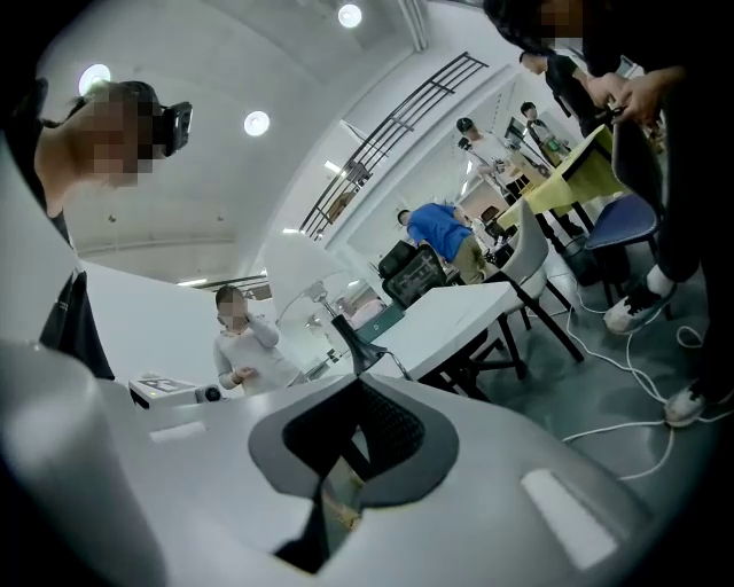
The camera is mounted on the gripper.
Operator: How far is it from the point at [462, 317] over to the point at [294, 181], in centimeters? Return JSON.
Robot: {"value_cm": 548.6}
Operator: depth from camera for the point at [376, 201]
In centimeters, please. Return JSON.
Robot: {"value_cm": 305.0}
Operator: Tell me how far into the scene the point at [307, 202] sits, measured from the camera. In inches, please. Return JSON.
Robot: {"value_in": 211.2}
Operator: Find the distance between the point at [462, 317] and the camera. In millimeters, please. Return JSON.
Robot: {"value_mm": 214}
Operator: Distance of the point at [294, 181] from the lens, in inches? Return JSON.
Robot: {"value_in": 166.9}
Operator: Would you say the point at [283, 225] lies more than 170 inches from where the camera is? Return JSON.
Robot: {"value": true}
